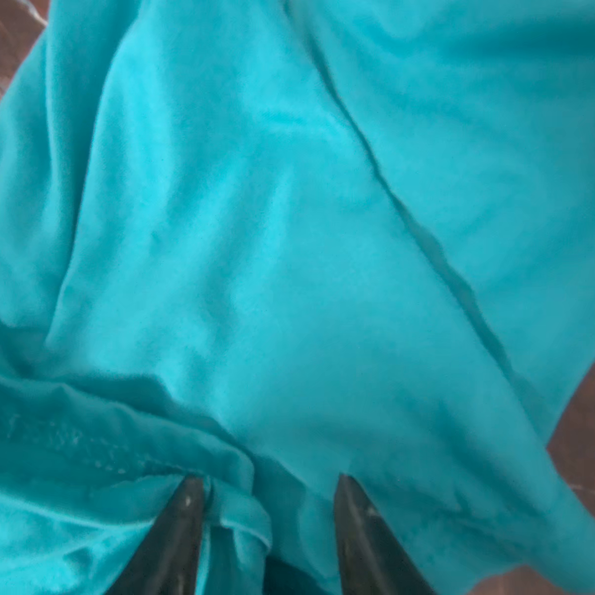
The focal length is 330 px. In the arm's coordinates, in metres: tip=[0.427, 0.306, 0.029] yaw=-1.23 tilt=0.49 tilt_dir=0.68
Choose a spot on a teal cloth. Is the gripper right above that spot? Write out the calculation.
Teal cloth: at (304, 238)
Where the gripper would land: (262, 487)
Offset right in the image ≈ 0.012 m
Offset up in the image ≈ 0.067 m
Image right, in the arm's axes = (cos(yaw), sin(yaw)) = (cos(-1.23), sin(-1.23)) = (0.334, -0.942)
Image up, in the arm's axes = (-sin(yaw), cos(yaw)) = (0.942, 0.334)
Move = offset right × image right + offset up × image up = 0.012 × (0.334, -0.942) + 0.067 × (0.942, 0.334) = (0.067, 0.011) m
New position = tip + move = (0.427, 0.306) + (0.067, 0.011) = (0.494, 0.317) m
Length of the move = √(0.067² + 0.011²) = 0.068 m
Lined up (within 0.02 m)? 0.068 ≥ 0.02, so no
